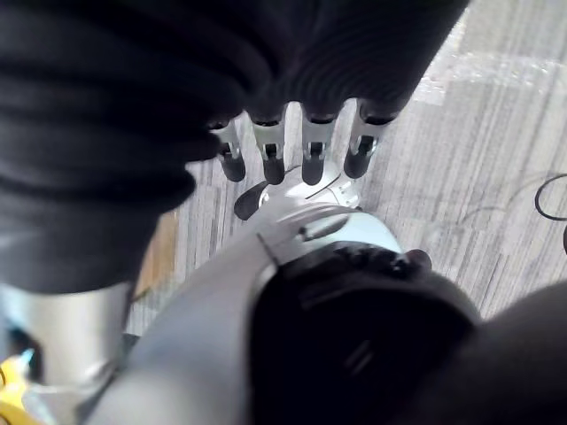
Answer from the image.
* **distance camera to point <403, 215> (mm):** 584
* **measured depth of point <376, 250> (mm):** 108
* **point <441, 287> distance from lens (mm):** 87
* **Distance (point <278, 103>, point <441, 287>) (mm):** 85
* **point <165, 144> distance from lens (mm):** 68
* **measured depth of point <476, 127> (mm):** 520
